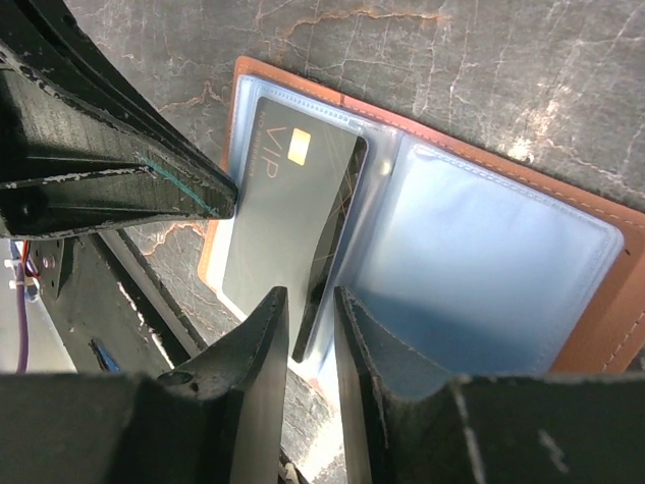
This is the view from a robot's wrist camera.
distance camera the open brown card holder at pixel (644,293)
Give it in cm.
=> 9.8 cm.
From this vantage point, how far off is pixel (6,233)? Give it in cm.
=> 15.0 cm.
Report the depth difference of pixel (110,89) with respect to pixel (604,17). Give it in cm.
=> 4.6 cm.
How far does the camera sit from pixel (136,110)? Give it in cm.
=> 15.0 cm.
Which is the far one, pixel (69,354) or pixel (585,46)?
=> Pixel (69,354).
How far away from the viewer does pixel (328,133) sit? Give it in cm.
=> 14.4 cm.
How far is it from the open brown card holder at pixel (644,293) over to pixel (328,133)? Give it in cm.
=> 9.5 cm.
